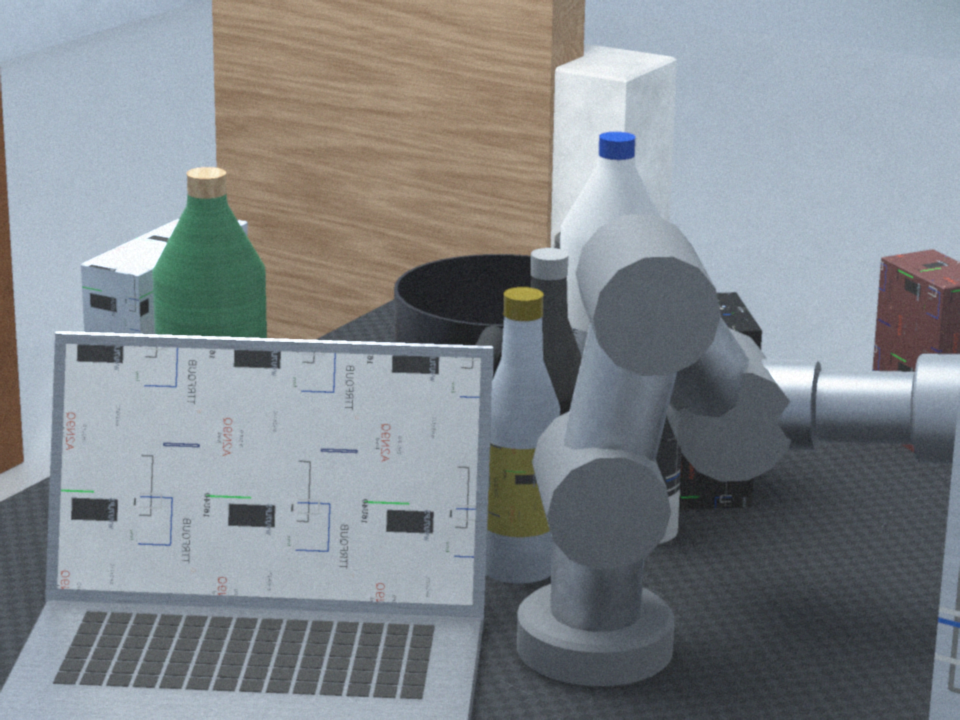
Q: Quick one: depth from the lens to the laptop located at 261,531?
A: 1.79 metres.
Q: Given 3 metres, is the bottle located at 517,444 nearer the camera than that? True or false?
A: True.
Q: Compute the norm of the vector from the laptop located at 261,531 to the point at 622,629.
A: 0.29 metres.
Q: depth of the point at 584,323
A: 1.95 metres.
